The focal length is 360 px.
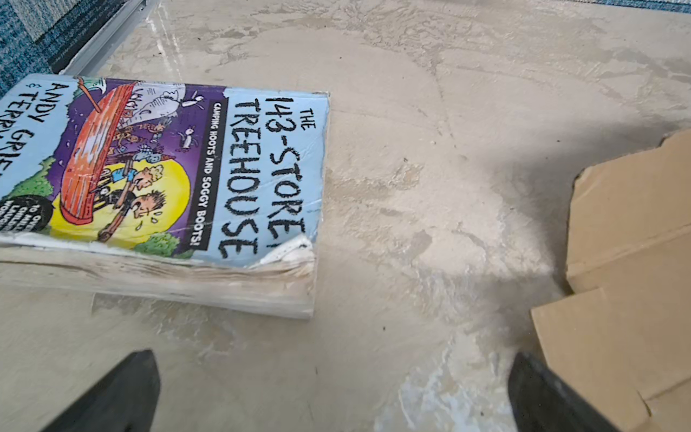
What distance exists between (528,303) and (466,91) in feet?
0.487

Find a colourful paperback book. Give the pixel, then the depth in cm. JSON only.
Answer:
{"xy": [99, 181], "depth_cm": 17.2}

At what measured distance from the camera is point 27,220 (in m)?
0.155

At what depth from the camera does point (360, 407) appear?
6.34 inches

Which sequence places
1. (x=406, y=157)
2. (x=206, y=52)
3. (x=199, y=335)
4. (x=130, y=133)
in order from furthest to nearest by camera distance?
(x=206, y=52), (x=406, y=157), (x=130, y=133), (x=199, y=335)

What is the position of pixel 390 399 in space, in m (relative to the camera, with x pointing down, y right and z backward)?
(0.070, 0.018, -0.163)

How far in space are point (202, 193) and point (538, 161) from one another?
203 millimetres

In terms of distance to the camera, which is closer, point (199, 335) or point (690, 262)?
point (199, 335)

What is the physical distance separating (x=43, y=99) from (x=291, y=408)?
21.5 cm

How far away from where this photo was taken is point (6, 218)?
0.155m

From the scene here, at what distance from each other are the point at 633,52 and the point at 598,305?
0.787ft

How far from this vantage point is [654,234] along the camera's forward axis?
0.695 feet

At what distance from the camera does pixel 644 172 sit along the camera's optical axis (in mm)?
183

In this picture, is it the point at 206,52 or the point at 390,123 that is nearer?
the point at 390,123

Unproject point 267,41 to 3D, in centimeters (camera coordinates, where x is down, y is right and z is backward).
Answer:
(-13.6, -6.6, -28.4)

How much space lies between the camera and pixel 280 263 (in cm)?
14.4

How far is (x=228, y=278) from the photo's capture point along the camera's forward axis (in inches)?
5.76

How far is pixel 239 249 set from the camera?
0.497 ft
